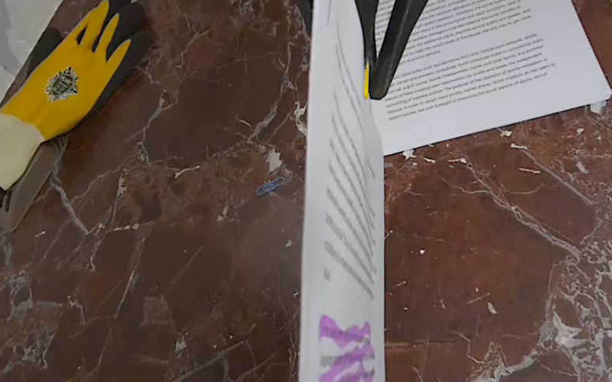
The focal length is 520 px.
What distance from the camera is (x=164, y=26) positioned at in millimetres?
593

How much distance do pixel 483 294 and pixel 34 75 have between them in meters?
0.515

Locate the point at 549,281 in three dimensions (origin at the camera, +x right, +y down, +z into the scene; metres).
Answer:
(0.181, 0.062, 0.395)

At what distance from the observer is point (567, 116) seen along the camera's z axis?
1.417ft

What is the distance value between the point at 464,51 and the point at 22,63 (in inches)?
21.39

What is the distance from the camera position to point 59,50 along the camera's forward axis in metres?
0.590

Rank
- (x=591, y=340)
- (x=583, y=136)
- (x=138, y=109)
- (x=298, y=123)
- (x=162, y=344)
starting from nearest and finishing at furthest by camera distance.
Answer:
(x=591, y=340) < (x=583, y=136) < (x=162, y=344) < (x=298, y=123) < (x=138, y=109)

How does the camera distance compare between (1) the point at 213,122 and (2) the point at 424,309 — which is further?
(1) the point at 213,122

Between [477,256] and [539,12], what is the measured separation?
21.8cm

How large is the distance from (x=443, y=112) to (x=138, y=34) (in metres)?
0.341

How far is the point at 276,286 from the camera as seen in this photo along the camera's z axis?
0.454 meters

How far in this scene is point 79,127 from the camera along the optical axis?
0.578 metres

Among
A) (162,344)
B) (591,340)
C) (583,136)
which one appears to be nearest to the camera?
(591,340)

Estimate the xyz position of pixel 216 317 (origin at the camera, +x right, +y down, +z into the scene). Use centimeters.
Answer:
(-7.8, 10.2, 45.9)

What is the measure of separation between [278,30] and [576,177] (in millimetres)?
311

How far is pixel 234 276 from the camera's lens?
468mm

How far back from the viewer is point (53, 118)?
55.4cm

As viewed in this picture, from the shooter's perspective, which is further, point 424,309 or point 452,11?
point 452,11

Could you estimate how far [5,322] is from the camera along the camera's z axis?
52.1 centimetres

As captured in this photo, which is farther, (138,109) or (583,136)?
(138,109)

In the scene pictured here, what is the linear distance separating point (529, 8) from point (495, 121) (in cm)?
11.1

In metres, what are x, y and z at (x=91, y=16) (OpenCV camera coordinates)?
(-0.245, -0.187, 0.592)

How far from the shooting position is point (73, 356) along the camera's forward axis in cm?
48.6
